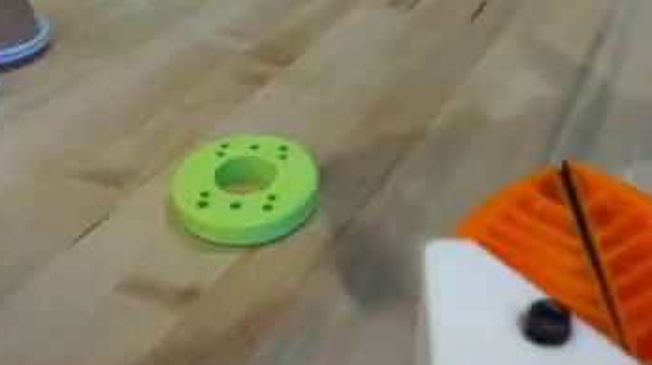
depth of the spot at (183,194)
16.3 in
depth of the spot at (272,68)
22.1 in
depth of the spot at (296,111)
20.1 in
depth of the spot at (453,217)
16.5 in
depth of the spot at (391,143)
18.9 in
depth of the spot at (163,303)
14.8 in
